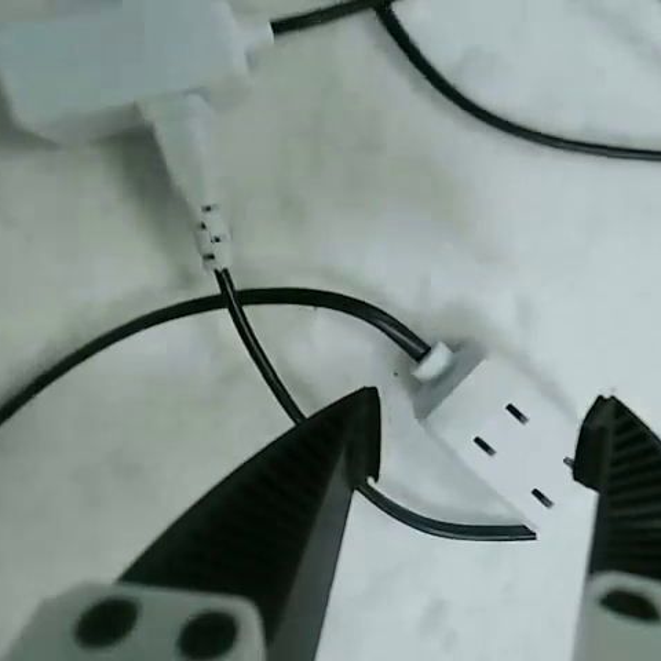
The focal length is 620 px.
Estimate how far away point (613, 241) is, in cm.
17.5
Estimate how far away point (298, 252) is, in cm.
16.5
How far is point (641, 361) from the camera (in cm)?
18.3
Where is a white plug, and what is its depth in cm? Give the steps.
Location: (481, 406)
Edge pixels: (428, 356), (569, 489)
Apparent span = sqrt((569 - 428)**2 + (489 - 356)**2) = 194 px
True span ~ 5.6 cm
Distance from the camera = focal length * true span / apparent span = 620 * 5.6 / 194 = 17.9 cm
